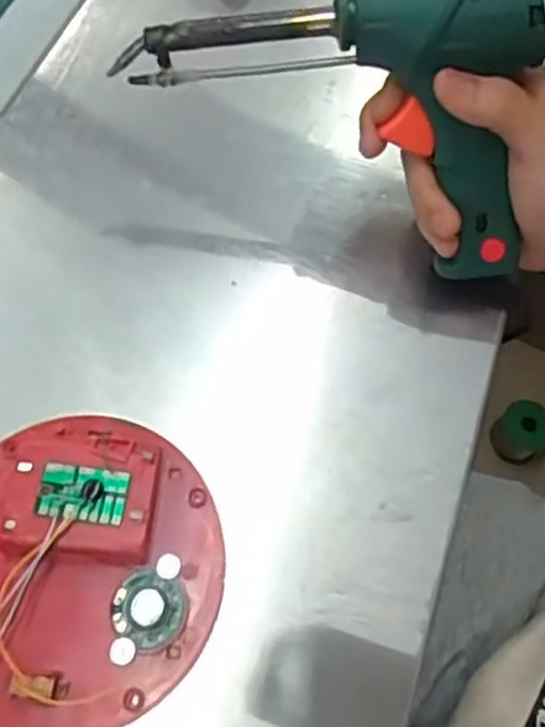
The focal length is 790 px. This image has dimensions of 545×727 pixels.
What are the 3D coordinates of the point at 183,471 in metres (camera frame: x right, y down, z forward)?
(-0.039, 0.046, 0.365)

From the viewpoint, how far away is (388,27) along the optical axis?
31.9cm

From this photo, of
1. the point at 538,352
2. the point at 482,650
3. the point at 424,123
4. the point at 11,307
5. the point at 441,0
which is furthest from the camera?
the point at 538,352

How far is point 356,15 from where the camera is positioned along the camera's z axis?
32.1cm

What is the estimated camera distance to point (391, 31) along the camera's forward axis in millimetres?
320

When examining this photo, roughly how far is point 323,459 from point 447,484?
58 mm

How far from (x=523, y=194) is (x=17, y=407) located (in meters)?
0.251

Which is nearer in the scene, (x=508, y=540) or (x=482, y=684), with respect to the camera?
(x=482, y=684)

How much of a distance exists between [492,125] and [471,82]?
0.021 m

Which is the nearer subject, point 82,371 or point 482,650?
point 82,371

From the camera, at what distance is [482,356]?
1.302 ft

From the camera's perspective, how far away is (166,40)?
33.5 cm

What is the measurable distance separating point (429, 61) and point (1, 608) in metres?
0.280

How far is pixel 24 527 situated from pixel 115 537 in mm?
37

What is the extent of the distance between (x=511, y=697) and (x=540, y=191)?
9.77 inches

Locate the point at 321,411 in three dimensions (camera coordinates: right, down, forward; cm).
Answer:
(2.4, 2.1, 38.1)

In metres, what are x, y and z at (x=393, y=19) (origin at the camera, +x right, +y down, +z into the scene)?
(0.051, -0.145, 0.317)

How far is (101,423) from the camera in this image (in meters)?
0.369

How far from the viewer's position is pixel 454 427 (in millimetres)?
382

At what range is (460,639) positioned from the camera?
1.518 feet

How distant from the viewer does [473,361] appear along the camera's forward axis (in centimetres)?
39.3

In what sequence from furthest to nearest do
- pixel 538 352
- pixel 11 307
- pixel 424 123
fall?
pixel 538 352, pixel 11 307, pixel 424 123
